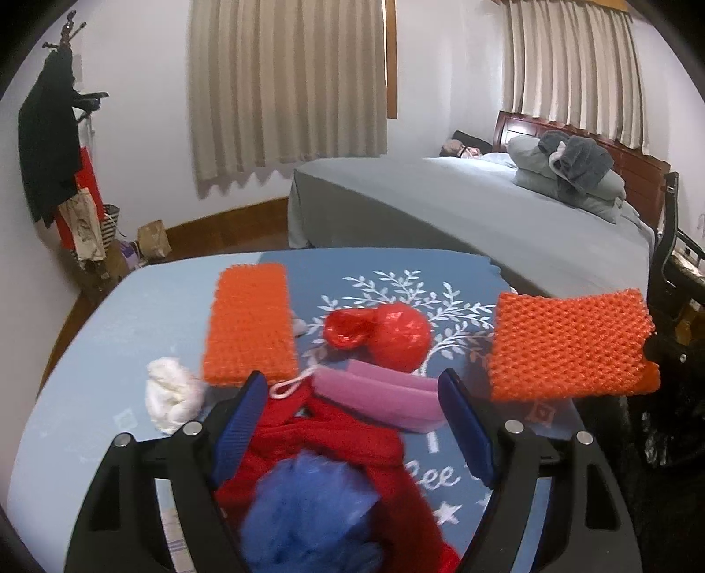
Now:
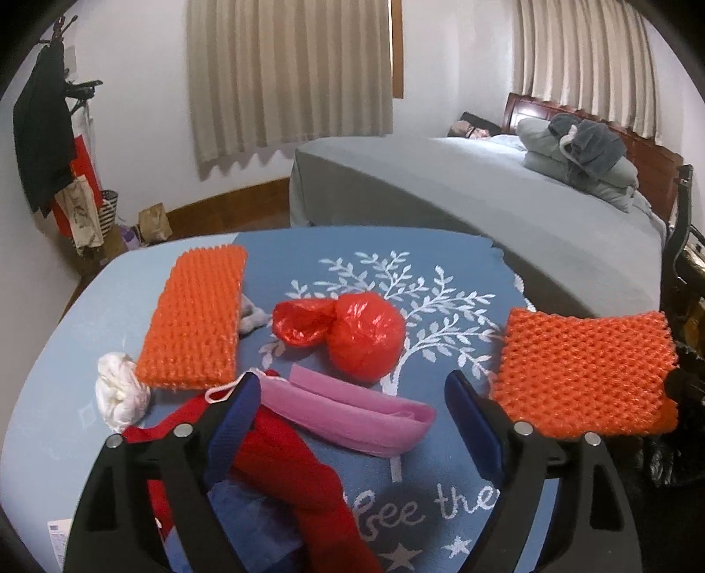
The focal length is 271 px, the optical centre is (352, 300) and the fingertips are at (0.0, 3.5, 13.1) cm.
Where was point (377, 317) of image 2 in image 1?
[410, 322]
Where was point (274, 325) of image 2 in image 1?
[325, 330]
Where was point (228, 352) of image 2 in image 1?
[292, 352]
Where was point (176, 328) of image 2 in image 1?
[238, 333]
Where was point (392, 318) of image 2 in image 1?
[422, 322]
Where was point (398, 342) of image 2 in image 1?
[427, 341]
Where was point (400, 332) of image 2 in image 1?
[428, 334]
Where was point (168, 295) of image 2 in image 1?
[221, 304]
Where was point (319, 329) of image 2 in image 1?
[361, 333]
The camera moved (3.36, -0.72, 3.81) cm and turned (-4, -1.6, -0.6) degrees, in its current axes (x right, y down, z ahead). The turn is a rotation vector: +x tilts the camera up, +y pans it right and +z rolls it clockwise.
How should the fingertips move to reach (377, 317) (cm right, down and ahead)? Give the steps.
Same point in image 1: (410, 322)
Lens distortion: small
Without the rotation = (410, 322) rotated by (4, 1.6, 0.6) degrees = (418, 304)
Shift in x = 418 − 377 = 41 px
Pixels from centre = 418 − 352 = 66 px
Depth = (focal length × move right − pixels from centre × move ahead) / shift = (271 × 3.36 − 66 × 3.81) / 41 = (910.56 − 251.46) / 41 = 659.1 / 41 = 16.1 cm
Right of the camera = (x − centre x) × depth / focal length = (377 − 352) × 16.1 / 271 = 1.5 cm
Down from the camera = (y − centre y) × depth / focal length = (317 − 300) × 16.1 / 271 = 1.0 cm
Offset = (right, down, depth) − fingertips = (1.5, 1.0, 16.1) − (0.0, 3.5, 13.1) = (1.5, -2.5, 3.0) cm
Would the fingertips close on that exact spot? no
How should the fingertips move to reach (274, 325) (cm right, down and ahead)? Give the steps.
Same point in image 1: (325, 330)
Lens distortion: small
Without the rotation = (325, 330) rotated by (4, 1.6, 0.6) degrees = (333, 311)
Shift in x = 333 − 274 = 59 px
Pixels from centre = 333 − 352 = -19 px
Depth = (focal length × move right − pixels from centre × move ahead) / shift = (271 × 3.36 − (-19) × 3.81) / 59 = (910.56 − (-72.39)) / 59 = 982.95 / 59 = 16.7 cm
Right of the camera ≈ -5.0 cm
Down from the camera ≈ 1.6 cm
Offset = (right, down, depth) − fingertips = (-5.0, 1.6, 16.7) − (0.0, 3.5, 13.1) = (-5.0, -1.9, 3.6) cm
Would the fingertips close on that exact spot? no
